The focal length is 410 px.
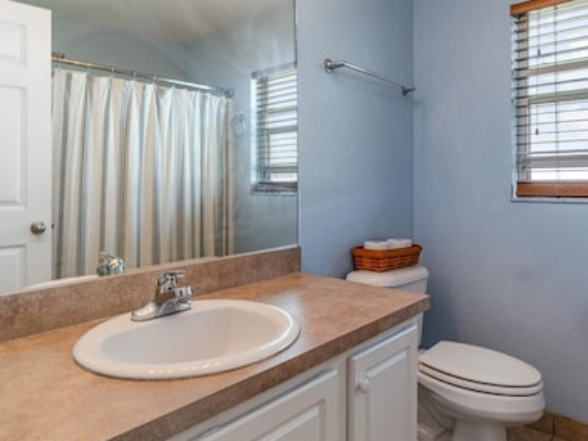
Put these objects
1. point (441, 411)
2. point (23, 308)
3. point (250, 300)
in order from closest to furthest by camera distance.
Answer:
point (23, 308) < point (250, 300) < point (441, 411)

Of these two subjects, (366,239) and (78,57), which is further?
(366,239)

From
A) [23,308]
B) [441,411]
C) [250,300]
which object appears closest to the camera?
[23,308]

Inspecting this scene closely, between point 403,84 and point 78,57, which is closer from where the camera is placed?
point 78,57

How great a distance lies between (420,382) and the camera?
5.38ft

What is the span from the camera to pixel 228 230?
4.71 feet

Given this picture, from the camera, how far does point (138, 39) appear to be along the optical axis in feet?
3.90

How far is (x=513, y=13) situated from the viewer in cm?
179

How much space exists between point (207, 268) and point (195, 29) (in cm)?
76

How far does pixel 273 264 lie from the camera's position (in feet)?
5.02

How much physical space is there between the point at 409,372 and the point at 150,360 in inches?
27.8

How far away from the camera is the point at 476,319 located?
2.03m

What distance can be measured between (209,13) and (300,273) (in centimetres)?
98

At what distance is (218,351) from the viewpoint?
114 centimetres

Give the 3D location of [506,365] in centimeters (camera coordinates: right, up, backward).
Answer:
(82, -55, -157)

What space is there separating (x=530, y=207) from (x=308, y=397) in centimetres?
147

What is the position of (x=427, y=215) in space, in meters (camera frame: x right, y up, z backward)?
(0.73, 0.03, -2.17)

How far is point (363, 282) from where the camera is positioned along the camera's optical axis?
1.72m

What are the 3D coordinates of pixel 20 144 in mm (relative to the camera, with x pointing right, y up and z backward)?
(-608, 176, -983)

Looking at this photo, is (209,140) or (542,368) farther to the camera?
(542,368)

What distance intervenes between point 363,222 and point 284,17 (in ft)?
3.12

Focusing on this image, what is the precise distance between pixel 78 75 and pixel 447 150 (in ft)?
5.46

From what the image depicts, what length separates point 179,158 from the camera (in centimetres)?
131
